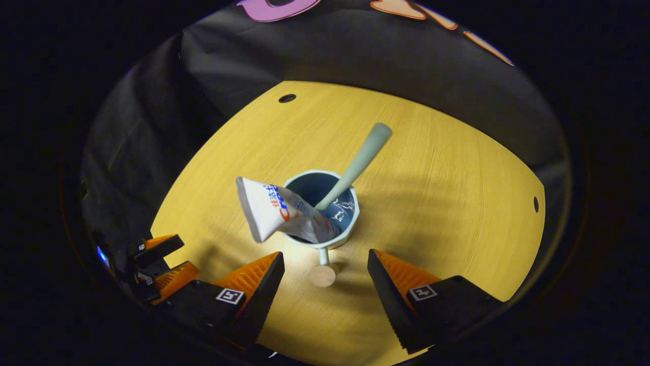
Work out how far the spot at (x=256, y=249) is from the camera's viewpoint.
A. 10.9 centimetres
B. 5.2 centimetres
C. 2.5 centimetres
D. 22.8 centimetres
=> D
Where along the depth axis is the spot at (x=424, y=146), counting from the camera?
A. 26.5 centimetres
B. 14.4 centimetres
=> A
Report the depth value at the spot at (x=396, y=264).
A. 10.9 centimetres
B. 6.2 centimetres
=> A
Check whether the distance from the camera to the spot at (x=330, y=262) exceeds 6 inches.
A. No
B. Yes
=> B
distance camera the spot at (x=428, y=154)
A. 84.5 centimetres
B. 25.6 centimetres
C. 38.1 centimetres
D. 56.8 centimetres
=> B
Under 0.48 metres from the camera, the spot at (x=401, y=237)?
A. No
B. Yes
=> B
